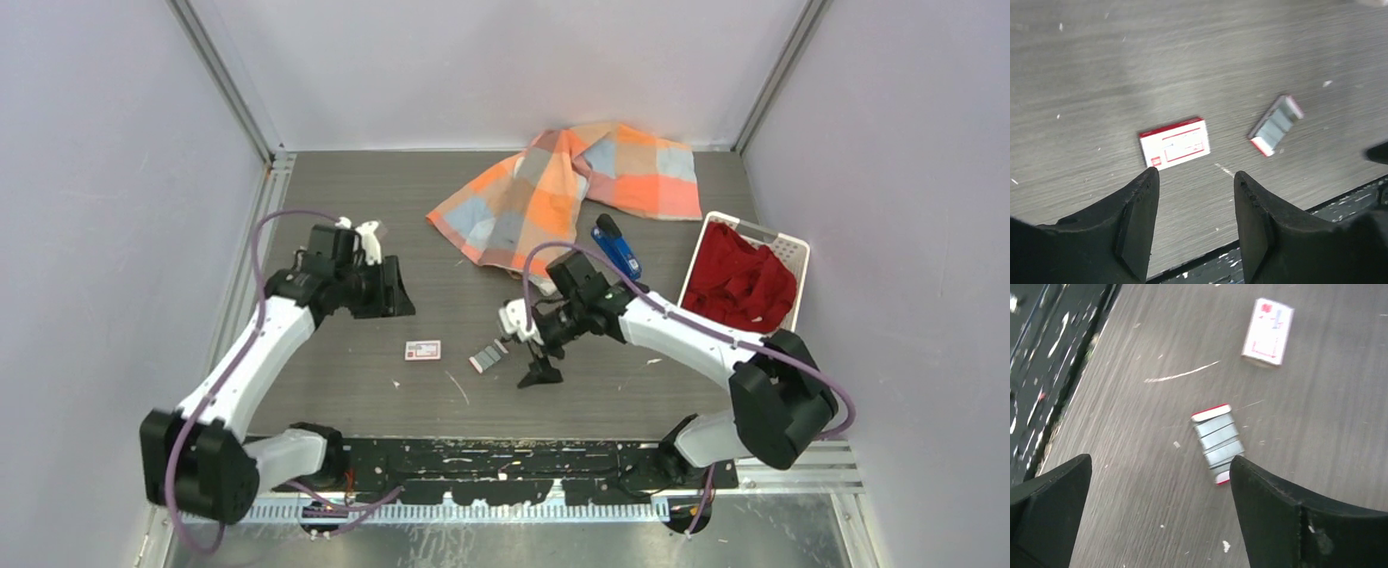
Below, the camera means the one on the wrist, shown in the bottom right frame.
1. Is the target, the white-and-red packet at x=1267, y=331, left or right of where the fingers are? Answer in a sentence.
In the photo, the white-and-red packet at x=1267, y=331 is found to the right of the gripper.
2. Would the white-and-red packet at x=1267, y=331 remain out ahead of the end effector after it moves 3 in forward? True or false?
True.
